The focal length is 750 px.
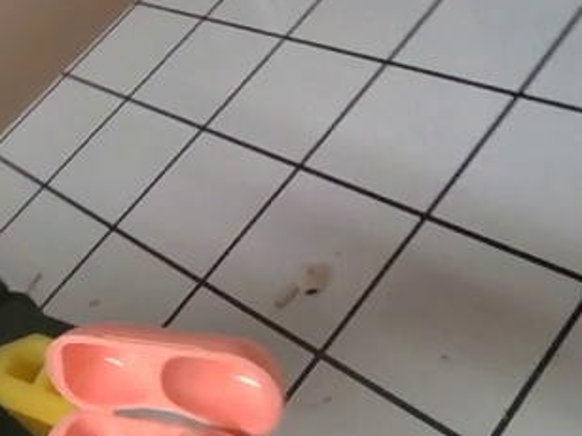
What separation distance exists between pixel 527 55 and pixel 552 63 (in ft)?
0.058

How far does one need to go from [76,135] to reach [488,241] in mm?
361

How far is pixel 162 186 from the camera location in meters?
0.533

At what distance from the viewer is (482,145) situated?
1.472ft

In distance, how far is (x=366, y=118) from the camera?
19.62 inches

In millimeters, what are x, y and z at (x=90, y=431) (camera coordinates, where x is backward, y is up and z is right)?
(-181, -53, -50)

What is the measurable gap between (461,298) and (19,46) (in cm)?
53.1

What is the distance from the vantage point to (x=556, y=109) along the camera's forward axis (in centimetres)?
44.5

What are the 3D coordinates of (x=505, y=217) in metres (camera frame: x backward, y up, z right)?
(-0.412, 0.000, 0.115)

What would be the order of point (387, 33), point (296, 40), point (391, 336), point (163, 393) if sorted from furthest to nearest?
1. point (296, 40)
2. point (387, 33)
3. point (391, 336)
4. point (163, 393)

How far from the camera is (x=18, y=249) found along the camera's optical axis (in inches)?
21.75

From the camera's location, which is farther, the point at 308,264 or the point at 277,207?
the point at 277,207

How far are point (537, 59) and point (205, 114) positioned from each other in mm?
236

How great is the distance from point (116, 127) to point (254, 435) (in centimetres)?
47.0

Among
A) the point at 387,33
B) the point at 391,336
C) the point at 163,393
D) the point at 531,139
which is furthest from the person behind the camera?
the point at 387,33

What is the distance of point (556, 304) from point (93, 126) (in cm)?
39.7

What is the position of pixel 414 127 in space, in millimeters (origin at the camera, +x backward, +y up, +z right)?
(-477, 56, 77)

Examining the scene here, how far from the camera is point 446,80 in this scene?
1.616 ft

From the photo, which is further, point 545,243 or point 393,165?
point 393,165

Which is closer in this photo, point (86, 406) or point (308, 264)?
point (86, 406)

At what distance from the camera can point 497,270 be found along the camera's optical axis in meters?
0.394

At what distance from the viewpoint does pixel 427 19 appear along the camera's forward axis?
1.762 ft

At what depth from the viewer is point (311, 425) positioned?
0.378 meters
